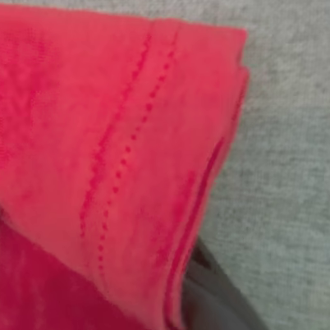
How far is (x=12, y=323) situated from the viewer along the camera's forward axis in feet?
0.336

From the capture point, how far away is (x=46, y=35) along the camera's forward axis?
0.286ft

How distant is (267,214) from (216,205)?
0.42 inches

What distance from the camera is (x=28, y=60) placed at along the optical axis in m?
0.088

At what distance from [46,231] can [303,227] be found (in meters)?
0.055

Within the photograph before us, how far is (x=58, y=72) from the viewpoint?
3.40 inches

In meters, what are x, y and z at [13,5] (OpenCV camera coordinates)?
(-0.035, -0.038, 0.091)

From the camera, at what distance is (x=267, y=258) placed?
9.6cm

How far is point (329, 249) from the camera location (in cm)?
9.5

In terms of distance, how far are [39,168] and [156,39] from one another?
0.037 meters

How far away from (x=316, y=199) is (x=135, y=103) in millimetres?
42

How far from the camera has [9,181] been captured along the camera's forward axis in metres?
0.093

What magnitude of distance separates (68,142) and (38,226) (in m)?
0.022

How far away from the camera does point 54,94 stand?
0.087 m

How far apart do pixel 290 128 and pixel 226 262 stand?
32 mm

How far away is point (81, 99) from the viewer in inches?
3.32

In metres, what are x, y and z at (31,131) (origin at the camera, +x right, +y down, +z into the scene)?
(-0.030, -0.008, 0.089)

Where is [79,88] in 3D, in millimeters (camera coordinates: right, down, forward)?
(-18, -16, 85)
